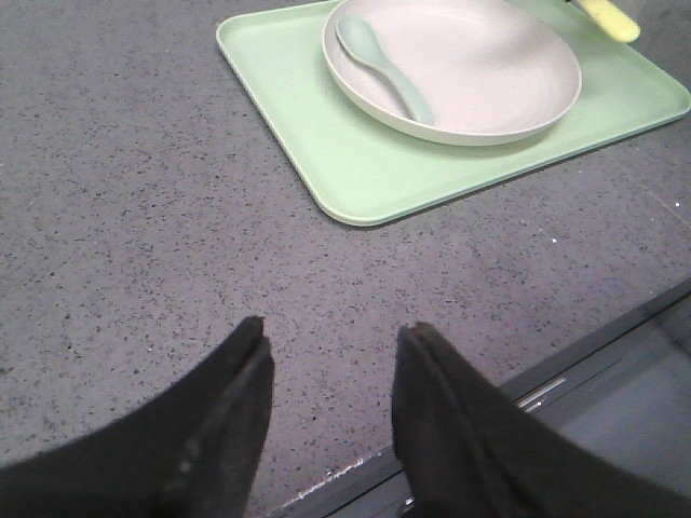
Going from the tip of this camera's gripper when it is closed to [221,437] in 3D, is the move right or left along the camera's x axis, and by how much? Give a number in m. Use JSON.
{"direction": "left", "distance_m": 0.019}

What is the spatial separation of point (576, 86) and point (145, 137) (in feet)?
1.175

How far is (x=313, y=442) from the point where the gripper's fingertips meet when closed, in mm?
176

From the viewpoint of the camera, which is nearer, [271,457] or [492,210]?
[271,457]

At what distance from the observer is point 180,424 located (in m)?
0.069

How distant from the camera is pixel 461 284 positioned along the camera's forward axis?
34.7 centimetres

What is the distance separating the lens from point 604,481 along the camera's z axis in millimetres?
60

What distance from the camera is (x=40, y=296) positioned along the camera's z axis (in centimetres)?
31.1

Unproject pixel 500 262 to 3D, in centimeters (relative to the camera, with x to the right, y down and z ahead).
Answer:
(10.5, 1.7, 36.2)

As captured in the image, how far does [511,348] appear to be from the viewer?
32.2 centimetres

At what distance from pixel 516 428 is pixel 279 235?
0.292 meters

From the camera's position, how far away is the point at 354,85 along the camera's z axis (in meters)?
0.460

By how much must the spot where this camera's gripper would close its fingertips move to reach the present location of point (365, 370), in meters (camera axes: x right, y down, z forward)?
(0.011, 0.043, 0.186)

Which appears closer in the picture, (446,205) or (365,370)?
(365,370)

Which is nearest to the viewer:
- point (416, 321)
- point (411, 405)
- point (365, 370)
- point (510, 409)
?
point (510, 409)

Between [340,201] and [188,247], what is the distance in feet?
0.356

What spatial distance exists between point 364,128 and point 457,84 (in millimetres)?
110

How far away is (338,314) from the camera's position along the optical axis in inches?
12.73

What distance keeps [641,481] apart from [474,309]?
279 mm

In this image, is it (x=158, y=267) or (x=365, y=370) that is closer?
(x=365, y=370)

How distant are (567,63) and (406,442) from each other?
18.10 inches

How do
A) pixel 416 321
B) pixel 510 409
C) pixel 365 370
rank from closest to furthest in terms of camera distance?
pixel 510 409
pixel 365 370
pixel 416 321

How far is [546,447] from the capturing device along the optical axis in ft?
0.226

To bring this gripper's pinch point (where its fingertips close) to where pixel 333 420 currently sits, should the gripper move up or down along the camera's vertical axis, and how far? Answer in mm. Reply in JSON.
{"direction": "down", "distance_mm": 64}

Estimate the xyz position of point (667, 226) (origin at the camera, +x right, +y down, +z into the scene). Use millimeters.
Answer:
(240, -8, 401)

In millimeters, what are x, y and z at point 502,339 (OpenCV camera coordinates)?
(95, 62, 325)

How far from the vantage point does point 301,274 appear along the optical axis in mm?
339
